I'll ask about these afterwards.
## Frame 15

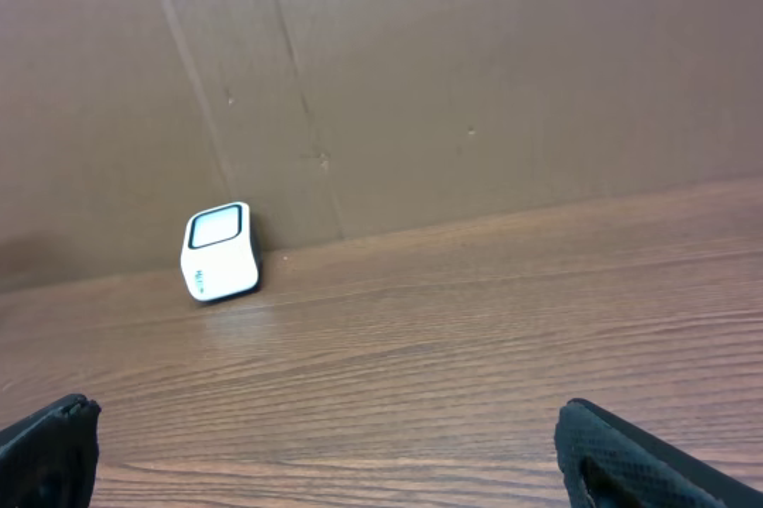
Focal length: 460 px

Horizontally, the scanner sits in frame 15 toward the left.
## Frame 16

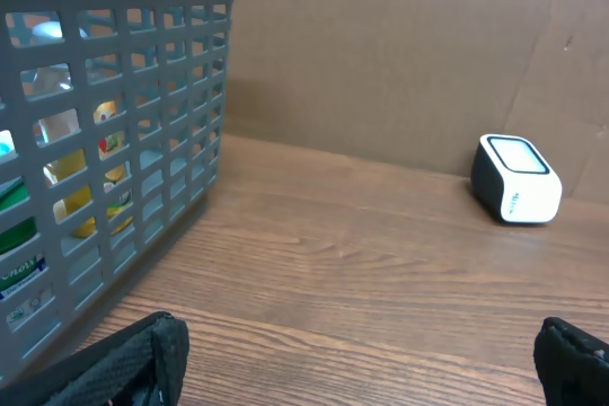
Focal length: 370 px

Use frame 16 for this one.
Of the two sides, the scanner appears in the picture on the right.
